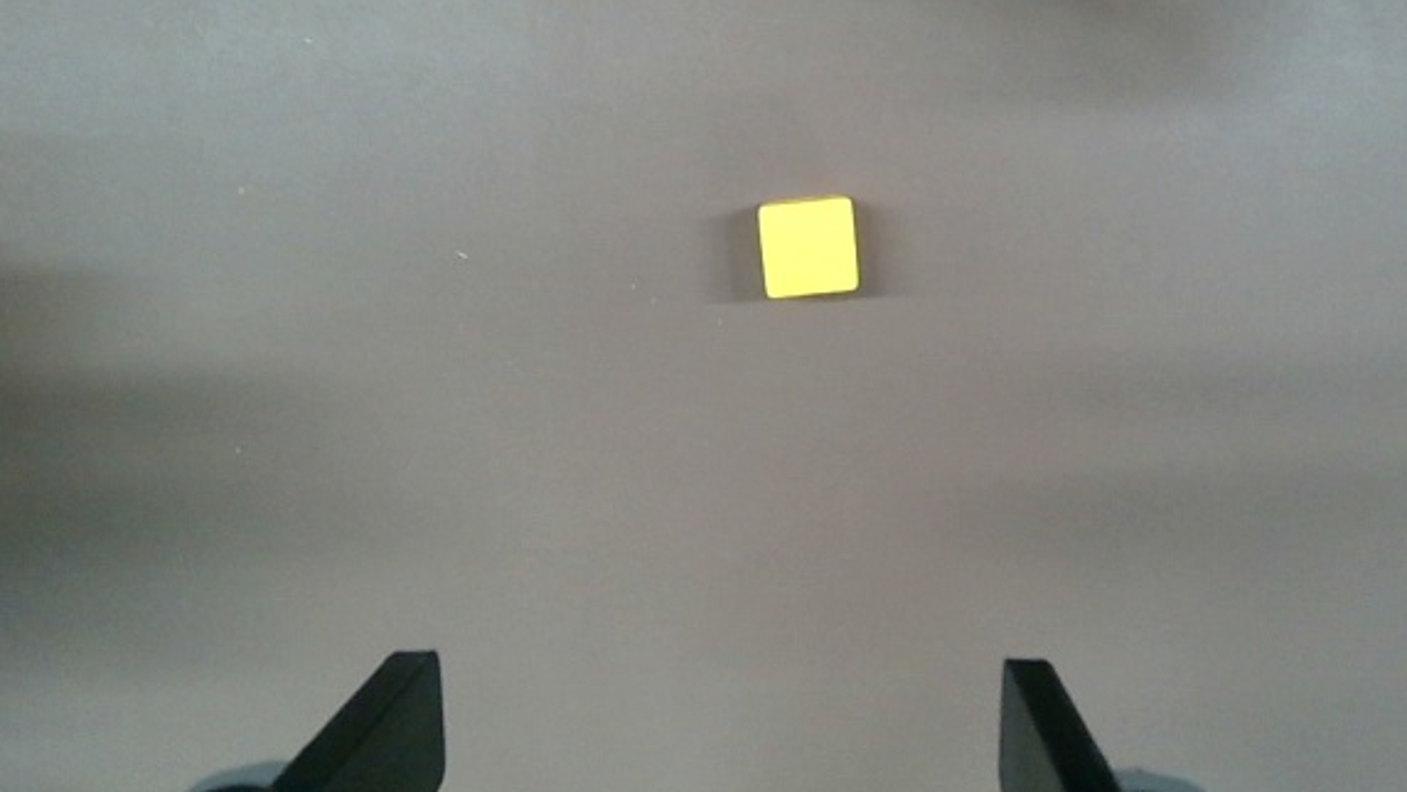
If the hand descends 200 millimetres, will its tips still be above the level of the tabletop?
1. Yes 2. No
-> 1.
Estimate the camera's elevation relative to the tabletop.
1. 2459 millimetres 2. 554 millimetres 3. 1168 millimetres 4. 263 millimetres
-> 2.
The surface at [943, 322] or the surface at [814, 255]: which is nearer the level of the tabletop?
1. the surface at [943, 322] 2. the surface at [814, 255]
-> 1.
